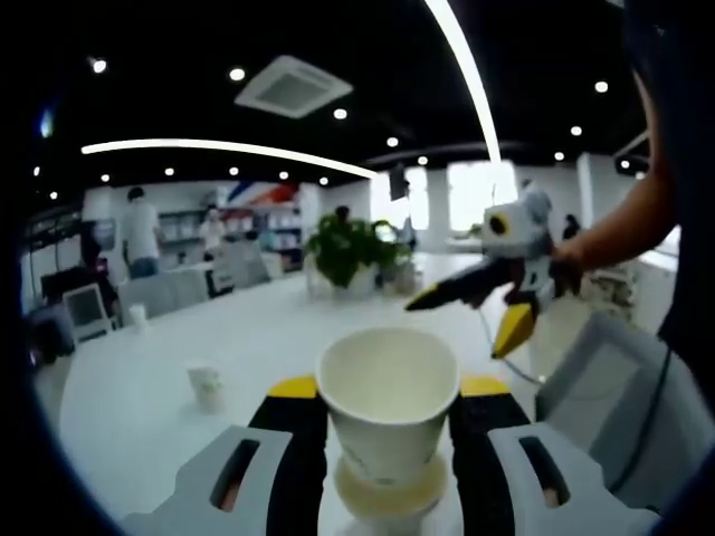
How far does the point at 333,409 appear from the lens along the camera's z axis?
0.260ft

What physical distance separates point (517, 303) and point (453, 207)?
5392 millimetres

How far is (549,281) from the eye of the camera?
20.0 cm

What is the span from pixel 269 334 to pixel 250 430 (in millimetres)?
566

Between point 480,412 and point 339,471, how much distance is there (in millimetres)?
112

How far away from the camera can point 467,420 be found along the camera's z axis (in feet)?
0.211

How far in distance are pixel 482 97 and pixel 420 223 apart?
3.702 metres

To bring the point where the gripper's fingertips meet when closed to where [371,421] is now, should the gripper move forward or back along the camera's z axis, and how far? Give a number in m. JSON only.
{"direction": "back", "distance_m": 0.053}

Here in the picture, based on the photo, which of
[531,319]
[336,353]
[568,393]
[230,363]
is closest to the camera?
[336,353]

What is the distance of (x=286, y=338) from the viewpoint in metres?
0.533

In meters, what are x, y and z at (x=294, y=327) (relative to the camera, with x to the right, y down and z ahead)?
(-0.234, 0.144, 0.600)

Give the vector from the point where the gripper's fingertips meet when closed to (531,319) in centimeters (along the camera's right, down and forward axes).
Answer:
(13.7, -0.9, 5.7)

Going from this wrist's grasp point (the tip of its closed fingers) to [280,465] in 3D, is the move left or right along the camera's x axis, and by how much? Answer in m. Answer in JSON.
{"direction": "left", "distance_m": 0.026}

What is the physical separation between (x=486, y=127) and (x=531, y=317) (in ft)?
11.939

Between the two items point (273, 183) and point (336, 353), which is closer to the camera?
point (336, 353)

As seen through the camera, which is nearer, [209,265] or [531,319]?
[531,319]

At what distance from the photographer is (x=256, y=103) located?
173.8 centimetres

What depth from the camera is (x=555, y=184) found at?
12.545 feet

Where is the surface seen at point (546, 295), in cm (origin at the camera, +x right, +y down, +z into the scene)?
(16.2, 2.1, 19.2)

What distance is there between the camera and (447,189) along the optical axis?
5122mm

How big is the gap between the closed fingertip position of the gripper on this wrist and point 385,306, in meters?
0.626

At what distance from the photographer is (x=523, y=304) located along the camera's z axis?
0.186 m

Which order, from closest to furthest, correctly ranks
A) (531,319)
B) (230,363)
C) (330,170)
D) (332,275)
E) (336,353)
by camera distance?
(336,353), (531,319), (230,363), (332,275), (330,170)

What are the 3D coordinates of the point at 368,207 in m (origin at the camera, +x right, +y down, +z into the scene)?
(-0.343, -1.745, 6.010)

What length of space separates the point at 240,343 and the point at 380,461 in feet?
1.807

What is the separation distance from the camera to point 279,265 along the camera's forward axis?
293.1 centimetres
